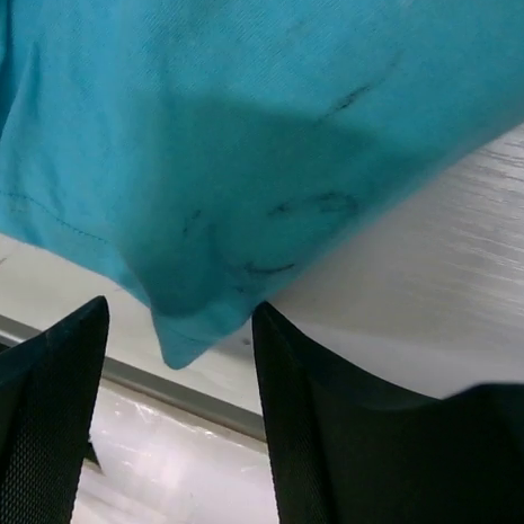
How far left or right should I steer the arm to line up with the turquoise t-shirt located at column 277, row 118?
A. 2.4 cm left B. 2.4 cm right
B.
How far away along the pointing direction is the turquoise t-shirt located at column 277, row 118 from the gripper fingertips?
0.5 cm
